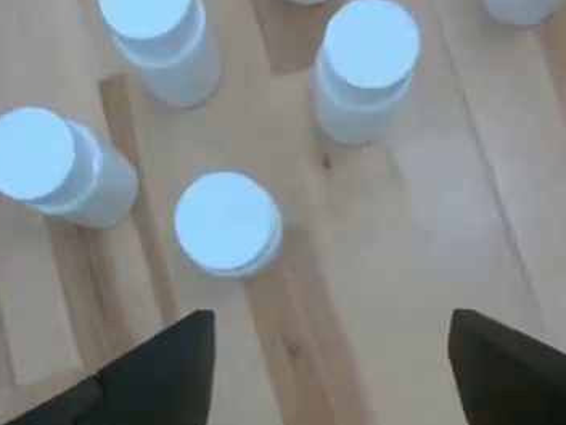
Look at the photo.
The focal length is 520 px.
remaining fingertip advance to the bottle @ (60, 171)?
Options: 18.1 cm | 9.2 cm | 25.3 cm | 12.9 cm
9.2 cm
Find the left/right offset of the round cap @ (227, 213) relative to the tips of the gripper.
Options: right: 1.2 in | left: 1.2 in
left: 1.2 in
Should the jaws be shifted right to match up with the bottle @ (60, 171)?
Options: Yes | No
No
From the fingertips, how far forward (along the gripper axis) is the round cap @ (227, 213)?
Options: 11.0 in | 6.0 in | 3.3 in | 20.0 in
3.3 in
